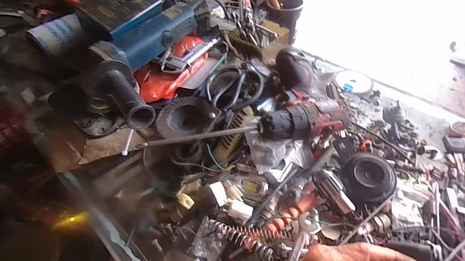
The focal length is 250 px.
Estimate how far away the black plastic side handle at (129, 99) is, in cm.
40.9
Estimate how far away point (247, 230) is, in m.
0.318
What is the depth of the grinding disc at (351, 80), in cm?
50.0
